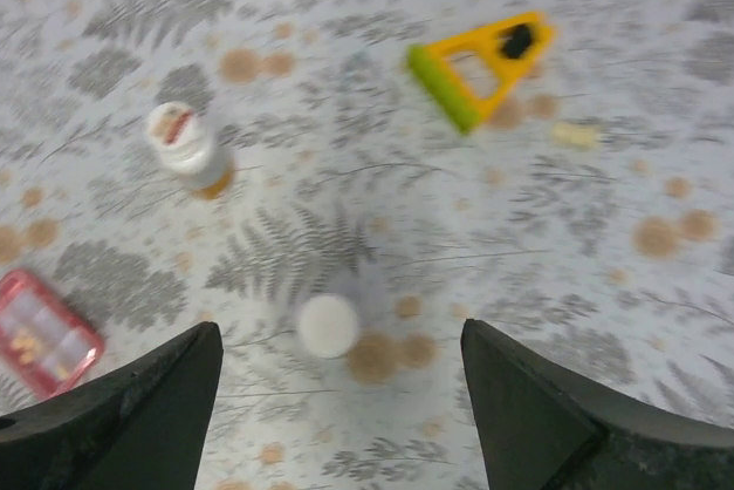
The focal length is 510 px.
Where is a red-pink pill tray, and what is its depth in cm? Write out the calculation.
Location: (43, 340)
Edge pixels: (7, 362), (64, 305)
Apparent size = sqrt((64 - 7)**2 + (362 - 305)**2) = 81 px
Physical size ~ 6.9 cm
Depth = focal length * physical size / apparent size = 510 * 6.9 / 81 = 43.4 cm
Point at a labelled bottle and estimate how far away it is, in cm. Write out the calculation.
Location: (191, 154)
Edge pixels: (168, 168), (211, 130)
Apparent size = sqrt((211 - 168)**2 + (168 - 130)**2) = 57 px
Physical size ~ 4.5 cm
Depth = focal length * physical size / apparent size = 510 * 4.5 / 57 = 40.3 cm
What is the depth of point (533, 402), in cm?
9.4
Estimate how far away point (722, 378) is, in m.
0.433
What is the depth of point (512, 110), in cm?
48.6
